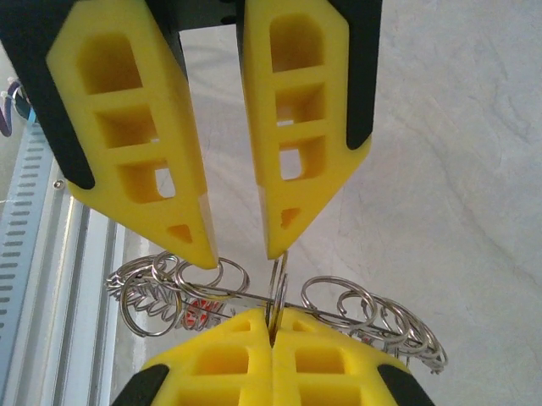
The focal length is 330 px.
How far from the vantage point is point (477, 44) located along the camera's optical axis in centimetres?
45.6

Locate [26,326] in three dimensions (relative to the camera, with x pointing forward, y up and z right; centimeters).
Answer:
(30.0, -11.1, -21.9)

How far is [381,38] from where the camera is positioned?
0.454m

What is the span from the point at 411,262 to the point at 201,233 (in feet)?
0.997

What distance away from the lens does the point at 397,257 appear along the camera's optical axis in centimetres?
33.6

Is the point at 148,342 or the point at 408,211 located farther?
the point at 408,211

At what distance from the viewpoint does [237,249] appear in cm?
33.4

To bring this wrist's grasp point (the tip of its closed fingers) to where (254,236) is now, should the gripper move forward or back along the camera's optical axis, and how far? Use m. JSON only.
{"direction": "forward", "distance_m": 0.247}

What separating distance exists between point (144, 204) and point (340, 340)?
2.10 inches

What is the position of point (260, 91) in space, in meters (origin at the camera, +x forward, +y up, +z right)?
(0.068, 0.023, -0.001)

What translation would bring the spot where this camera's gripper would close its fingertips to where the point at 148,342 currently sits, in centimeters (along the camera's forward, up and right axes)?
(20.6, -9.0, -10.8)

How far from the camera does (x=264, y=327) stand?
79 mm

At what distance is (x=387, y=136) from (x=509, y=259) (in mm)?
181

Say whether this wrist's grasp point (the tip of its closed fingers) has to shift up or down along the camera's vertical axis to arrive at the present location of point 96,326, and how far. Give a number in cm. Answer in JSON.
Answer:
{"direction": "down", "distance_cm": 7.7}

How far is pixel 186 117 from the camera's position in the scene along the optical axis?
0.283 ft

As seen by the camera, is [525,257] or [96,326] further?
[525,257]

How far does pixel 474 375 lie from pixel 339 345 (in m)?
0.309

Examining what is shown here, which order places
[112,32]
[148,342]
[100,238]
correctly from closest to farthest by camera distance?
[112,32] < [148,342] < [100,238]

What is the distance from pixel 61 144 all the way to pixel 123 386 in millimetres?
288

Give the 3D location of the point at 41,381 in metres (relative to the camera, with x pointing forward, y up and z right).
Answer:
(0.284, -0.152, -0.194)

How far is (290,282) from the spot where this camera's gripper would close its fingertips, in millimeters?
234

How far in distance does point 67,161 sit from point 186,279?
0.267 m

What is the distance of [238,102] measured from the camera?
0.404 metres

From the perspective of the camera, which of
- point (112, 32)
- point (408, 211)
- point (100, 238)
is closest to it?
point (112, 32)

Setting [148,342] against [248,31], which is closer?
[248,31]

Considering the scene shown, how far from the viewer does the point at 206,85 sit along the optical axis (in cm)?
41.3

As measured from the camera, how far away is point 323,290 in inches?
12.63
